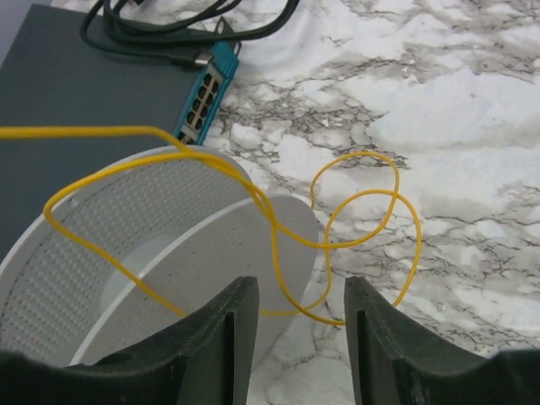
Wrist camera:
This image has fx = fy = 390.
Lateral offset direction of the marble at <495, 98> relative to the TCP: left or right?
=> Right, no doubt.
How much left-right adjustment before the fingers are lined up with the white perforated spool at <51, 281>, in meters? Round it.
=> Best guess: 0.13 meters to the left.
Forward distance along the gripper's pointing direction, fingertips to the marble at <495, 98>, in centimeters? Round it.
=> Looks like 21 centimeters.
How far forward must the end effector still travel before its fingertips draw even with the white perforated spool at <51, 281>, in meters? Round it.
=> Still 0.03 meters.
